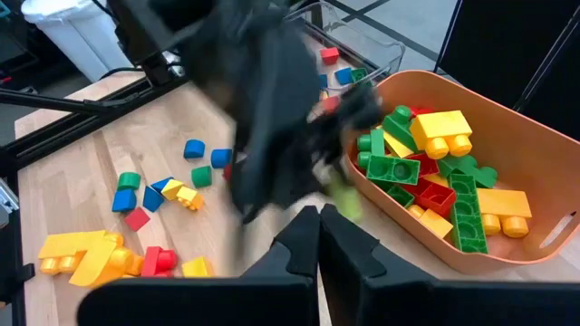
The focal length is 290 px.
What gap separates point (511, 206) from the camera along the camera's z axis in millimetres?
383

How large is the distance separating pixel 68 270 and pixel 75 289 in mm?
31

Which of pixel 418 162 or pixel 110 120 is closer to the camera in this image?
pixel 418 162

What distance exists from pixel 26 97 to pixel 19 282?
32.7 centimetres

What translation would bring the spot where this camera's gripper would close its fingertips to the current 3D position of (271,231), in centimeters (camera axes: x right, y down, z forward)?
(-4.0, 8.5, 34.4)

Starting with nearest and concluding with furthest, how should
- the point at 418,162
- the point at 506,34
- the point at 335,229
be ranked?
the point at 335,229, the point at 418,162, the point at 506,34

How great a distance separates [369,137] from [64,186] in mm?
585

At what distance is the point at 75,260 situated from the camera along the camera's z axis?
1.472ft

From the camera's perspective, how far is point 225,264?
17.10 inches

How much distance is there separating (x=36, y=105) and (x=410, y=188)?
688mm

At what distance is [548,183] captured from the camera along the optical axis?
360 millimetres

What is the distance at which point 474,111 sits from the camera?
15.67 inches

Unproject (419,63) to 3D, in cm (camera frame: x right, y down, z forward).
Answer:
(81.3, -63.6, 184.0)

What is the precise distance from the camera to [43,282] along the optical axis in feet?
1.51

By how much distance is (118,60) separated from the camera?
6.373ft

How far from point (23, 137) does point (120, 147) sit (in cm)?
22.9

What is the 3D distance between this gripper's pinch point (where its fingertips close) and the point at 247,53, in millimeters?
101

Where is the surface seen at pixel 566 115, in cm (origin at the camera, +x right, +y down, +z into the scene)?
(120.1, -21.3, 126.0)

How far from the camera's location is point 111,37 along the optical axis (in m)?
1.81

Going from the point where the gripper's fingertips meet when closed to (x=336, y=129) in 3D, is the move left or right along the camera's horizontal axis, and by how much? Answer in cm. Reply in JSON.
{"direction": "right", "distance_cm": 2.8}

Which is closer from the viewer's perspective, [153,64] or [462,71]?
[153,64]

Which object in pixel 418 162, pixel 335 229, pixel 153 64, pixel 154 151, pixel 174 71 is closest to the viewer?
pixel 335 229

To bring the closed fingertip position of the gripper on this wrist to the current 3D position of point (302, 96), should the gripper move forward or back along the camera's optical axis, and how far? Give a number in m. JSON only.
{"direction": "forward", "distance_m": 0.067}

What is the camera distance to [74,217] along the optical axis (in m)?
0.52

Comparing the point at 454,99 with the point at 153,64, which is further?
the point at 153,64

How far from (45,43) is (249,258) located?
2.57m

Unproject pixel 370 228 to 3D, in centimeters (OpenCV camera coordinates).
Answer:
(11.8, 9.5, 43.2)
